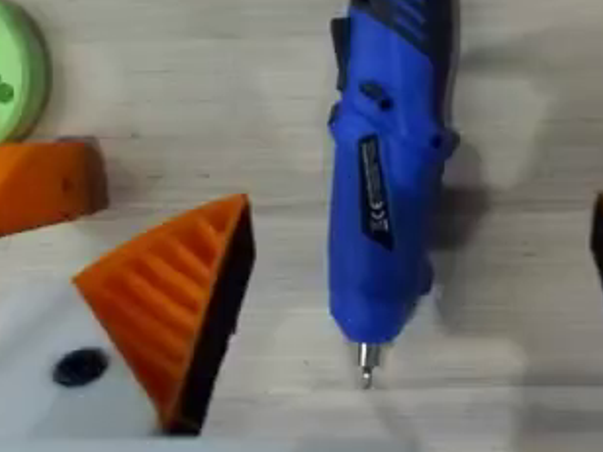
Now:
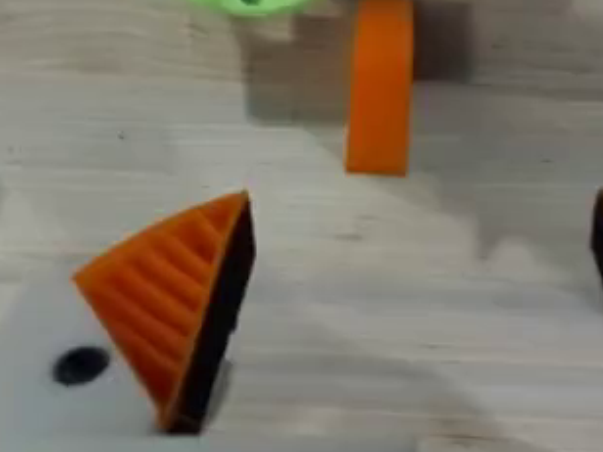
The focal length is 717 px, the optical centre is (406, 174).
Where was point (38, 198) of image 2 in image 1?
out of view
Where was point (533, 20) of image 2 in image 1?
[180, 153]
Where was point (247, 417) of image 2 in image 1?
out of view
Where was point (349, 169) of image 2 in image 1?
out of view
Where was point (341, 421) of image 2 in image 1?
out of view
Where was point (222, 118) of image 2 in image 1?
out of view
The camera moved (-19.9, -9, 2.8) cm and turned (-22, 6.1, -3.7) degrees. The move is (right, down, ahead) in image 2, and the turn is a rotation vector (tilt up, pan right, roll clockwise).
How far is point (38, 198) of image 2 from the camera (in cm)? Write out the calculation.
Same point in image 1: out of view, so can't triangulate
Estimated depth ≈ 32.8 cm
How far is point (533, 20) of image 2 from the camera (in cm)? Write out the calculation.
Same point in image 1: (180, 153)
Lens distortion: small
Corrected for the turn = (180, 153) rotated by (22, -6.1, 3.7) degrees = (77, -168)
Shift in x = 77 - 533 = -456 px
Pixels from centre = 77 - 406 = -329 px
Depth = (focal length × move right - pixels from centre × move ahead) / shift = (717 × (-19.9) - (-329) × 2.8) / (-456) = (-14268.3 - (-921.2)) / (-456) = -13347.1 / (-456) = 29.3 cm
